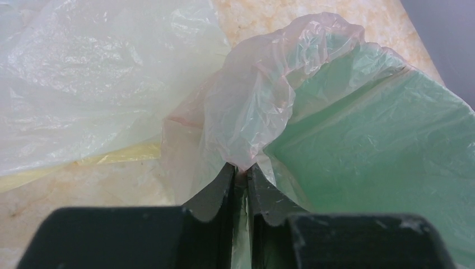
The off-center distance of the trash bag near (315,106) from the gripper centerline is 0.079 metres to the right.
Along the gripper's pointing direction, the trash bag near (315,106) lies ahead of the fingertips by 0.107 metres.
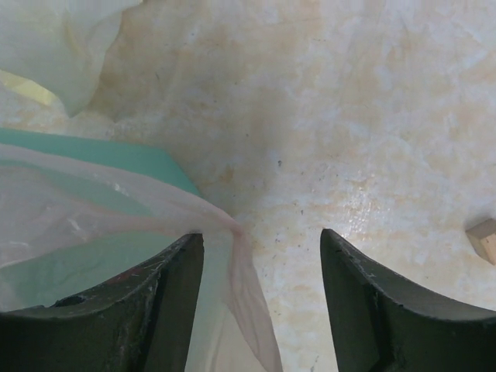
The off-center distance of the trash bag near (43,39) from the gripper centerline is 0.168 metres to the left.
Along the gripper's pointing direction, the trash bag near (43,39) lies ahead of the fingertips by 0.168 metres.
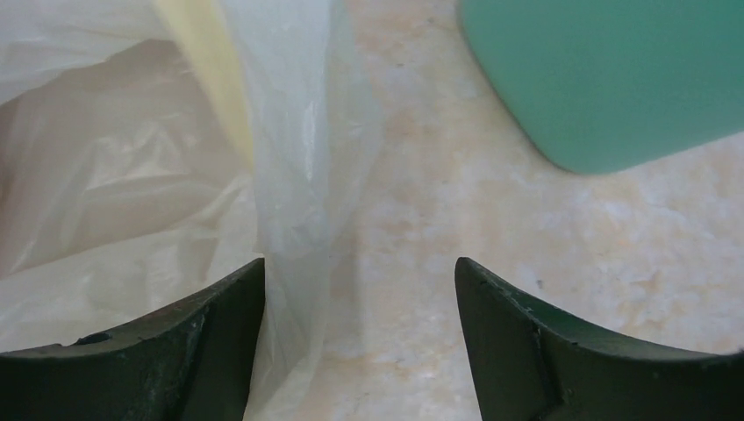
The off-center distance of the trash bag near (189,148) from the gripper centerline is 0.109 metres to the left.
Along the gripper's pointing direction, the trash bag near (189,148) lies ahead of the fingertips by 0.102 metres.
